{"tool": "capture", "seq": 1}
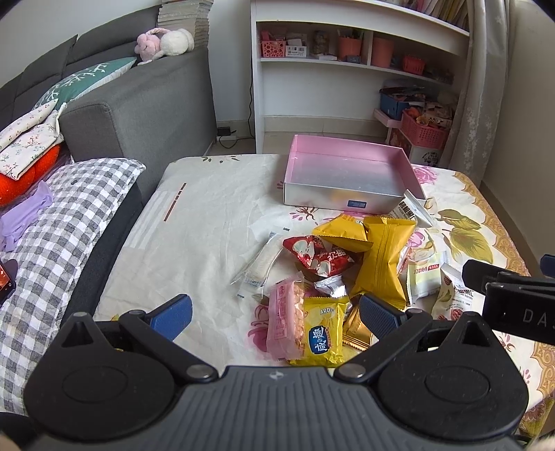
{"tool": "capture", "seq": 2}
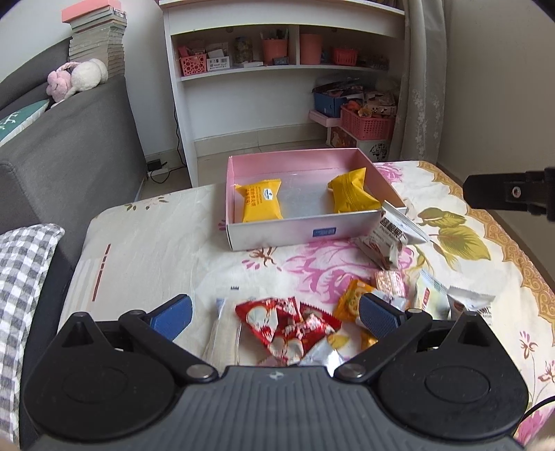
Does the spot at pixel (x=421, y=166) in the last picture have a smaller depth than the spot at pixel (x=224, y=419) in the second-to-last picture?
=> no
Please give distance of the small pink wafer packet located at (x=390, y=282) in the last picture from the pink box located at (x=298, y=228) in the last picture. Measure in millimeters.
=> 132 millimeters
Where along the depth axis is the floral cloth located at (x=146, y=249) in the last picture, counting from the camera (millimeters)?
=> 347 millimeters
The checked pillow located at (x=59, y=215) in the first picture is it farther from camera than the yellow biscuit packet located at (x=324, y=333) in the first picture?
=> yes
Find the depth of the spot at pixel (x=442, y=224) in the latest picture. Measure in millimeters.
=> 369 millimeters
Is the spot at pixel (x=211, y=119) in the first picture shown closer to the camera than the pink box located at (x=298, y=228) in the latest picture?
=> no
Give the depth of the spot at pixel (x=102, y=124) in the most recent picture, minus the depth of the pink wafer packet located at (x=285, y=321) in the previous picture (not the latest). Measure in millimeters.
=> 339 millimeters
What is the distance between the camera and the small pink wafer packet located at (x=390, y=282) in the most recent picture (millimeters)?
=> 269 millimeters
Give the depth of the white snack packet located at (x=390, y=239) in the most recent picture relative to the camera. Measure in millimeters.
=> 286 millimeters
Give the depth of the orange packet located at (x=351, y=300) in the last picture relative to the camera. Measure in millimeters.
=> 263 millimeters
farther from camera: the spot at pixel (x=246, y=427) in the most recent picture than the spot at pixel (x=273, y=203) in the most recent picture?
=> no
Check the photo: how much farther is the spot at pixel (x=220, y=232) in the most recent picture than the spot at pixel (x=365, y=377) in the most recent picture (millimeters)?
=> 315 millimeters
